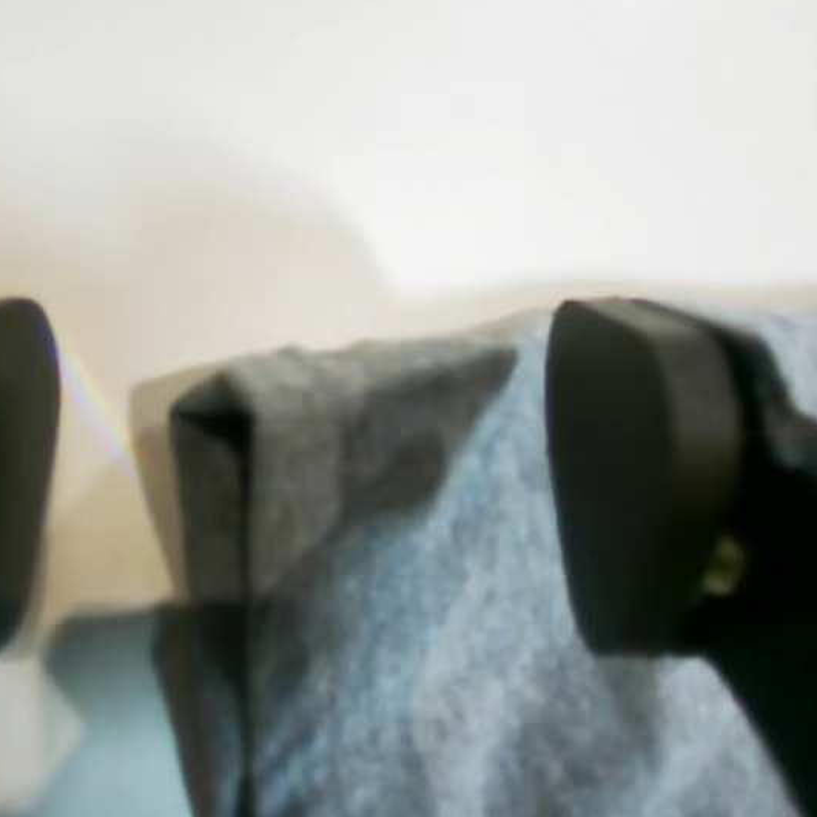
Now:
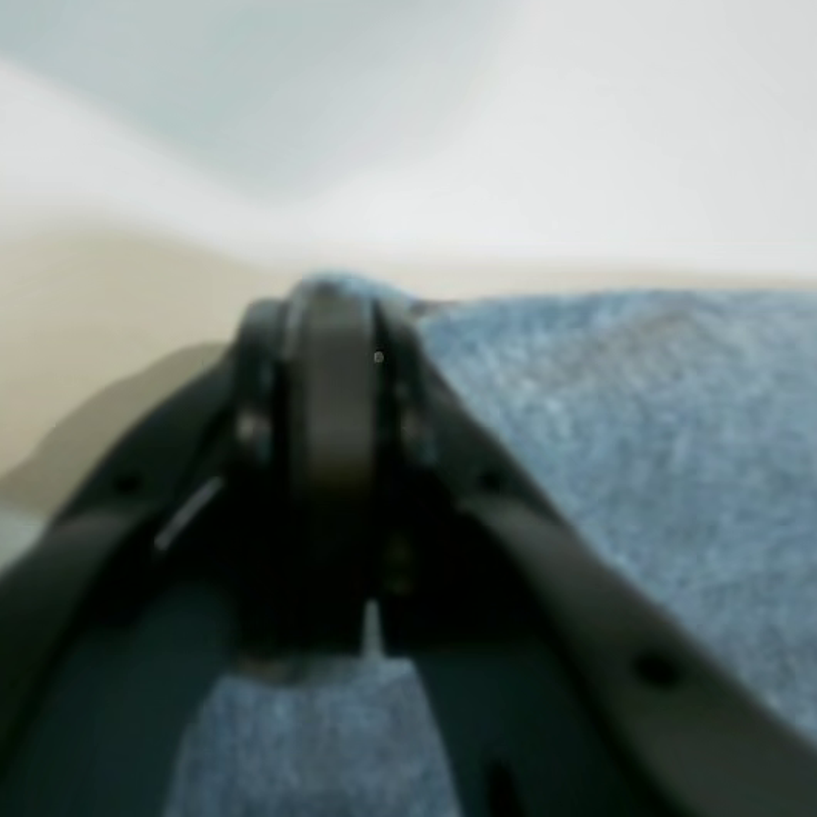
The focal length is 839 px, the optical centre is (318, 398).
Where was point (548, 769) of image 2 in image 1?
on the gripper
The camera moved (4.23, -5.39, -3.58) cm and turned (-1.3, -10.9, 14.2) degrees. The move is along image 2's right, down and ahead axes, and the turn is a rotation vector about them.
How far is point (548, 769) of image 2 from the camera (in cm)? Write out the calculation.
Same point in image 1: it moves with the camera, so can't triangulate
Depth ≈ 6.7 cm
